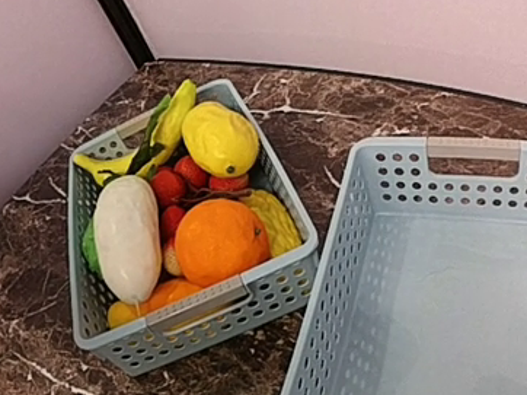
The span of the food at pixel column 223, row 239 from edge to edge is 69 mm.
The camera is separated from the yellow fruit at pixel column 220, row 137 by 425 mm.
